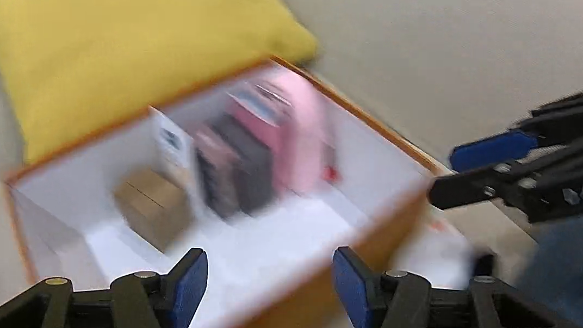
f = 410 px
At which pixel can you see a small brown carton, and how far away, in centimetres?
[153, 205], 34.8 cm
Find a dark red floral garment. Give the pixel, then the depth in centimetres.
Dark red floral garment not visible
